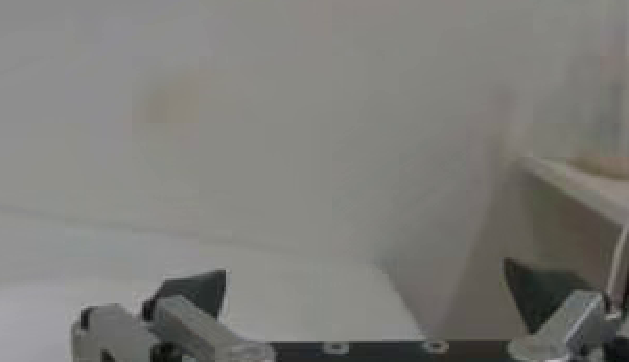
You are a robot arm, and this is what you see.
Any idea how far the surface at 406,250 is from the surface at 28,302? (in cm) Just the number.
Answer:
43.6
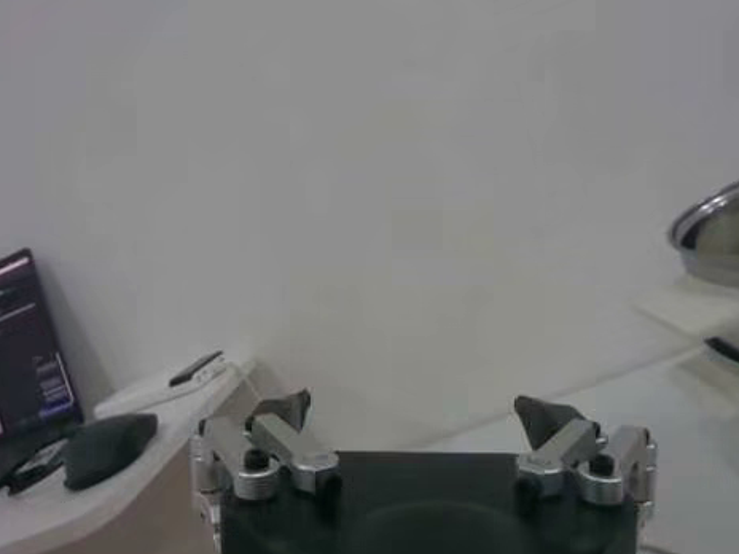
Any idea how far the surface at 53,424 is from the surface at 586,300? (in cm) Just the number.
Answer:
72.9
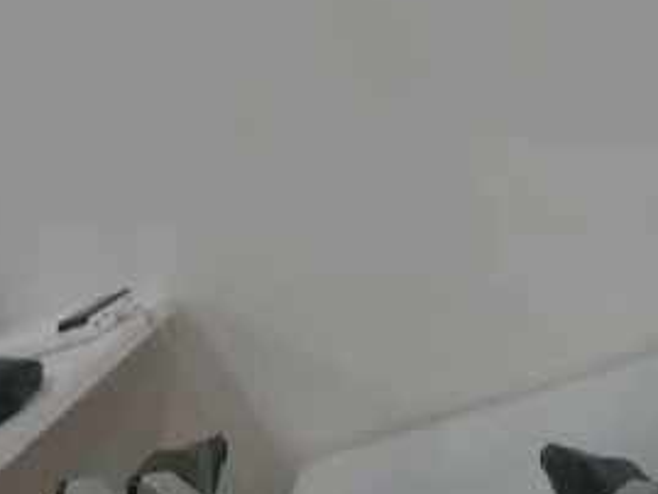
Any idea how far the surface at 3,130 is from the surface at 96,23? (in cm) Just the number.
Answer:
14.3
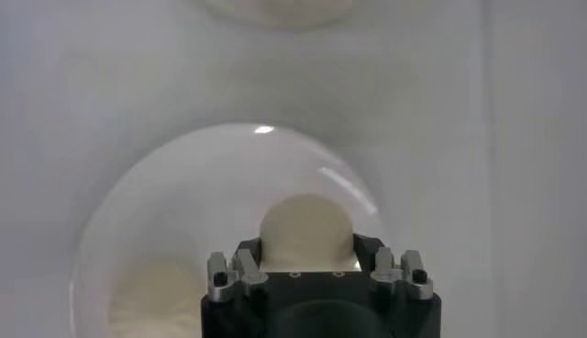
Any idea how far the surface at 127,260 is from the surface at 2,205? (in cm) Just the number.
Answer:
11.6
